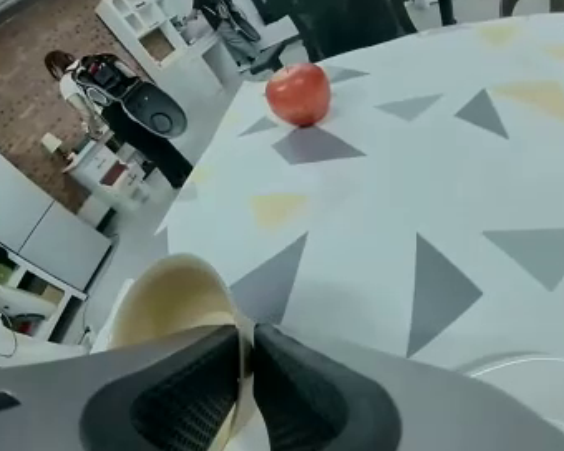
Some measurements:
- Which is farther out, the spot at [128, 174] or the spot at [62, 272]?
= spot at [128, 174]
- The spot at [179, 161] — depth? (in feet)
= 6.3
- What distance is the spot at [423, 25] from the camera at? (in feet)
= 5.7
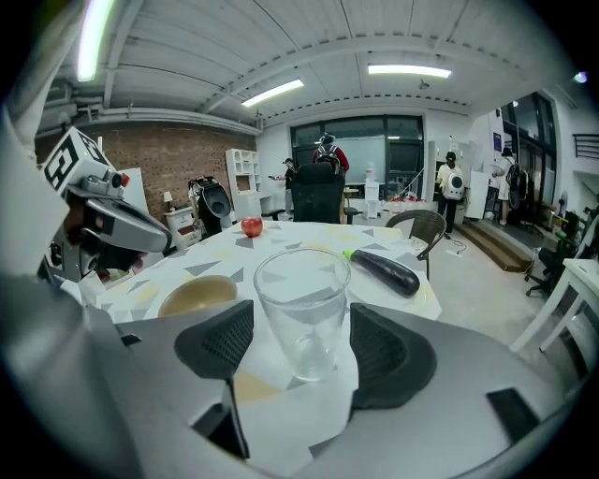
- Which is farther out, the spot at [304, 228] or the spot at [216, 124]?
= spot at [216, 124]
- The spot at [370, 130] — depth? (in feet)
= 9.3
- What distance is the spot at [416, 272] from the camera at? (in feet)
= 0.8
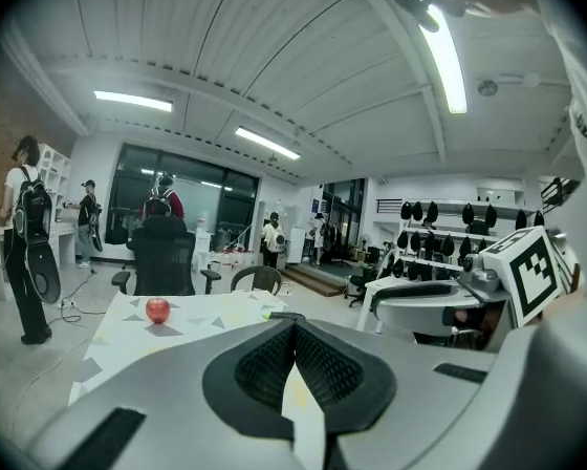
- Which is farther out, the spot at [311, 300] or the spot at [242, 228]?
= spot at [242, 228]
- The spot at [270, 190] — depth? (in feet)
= 13.7
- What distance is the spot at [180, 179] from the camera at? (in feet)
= 10.2
